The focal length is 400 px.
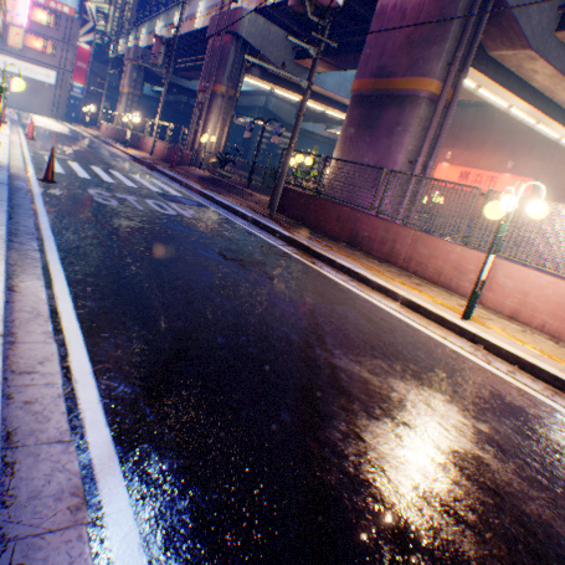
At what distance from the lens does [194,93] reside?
42396 mm

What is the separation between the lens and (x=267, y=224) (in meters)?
11.0

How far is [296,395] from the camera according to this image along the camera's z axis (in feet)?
11.8

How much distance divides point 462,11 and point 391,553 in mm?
13193

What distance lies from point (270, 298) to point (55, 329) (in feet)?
9.98

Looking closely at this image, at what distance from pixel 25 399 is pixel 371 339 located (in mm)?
4093

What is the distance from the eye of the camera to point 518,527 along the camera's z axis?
2979 millimetres

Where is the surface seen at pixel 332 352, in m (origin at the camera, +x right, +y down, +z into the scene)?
(0.53, 0.76, 4.69)

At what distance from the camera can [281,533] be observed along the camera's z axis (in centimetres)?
227

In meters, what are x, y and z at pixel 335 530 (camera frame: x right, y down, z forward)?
(0.28, 1.36, 2.41)

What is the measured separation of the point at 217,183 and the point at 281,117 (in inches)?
1364

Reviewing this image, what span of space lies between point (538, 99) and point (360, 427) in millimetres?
17966

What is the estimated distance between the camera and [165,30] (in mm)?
31678

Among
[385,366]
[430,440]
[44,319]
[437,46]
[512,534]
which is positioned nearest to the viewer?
[512,534]

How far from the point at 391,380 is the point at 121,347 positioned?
2.79 meters

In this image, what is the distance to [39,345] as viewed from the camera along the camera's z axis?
9.84 ft

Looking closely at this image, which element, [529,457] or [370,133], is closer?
[529,457]

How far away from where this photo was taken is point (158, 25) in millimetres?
33122

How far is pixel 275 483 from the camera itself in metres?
2.57

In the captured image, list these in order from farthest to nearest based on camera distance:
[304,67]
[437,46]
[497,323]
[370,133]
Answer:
1. [304,67]
2. [370,133]
3. [437,46]
4. [497,323]

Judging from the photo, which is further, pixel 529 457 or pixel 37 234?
pixel 37 234

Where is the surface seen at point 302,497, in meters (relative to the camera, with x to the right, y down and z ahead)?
(0.10, 1.26, 2.55)

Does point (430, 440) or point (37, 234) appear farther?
point (37, 234)
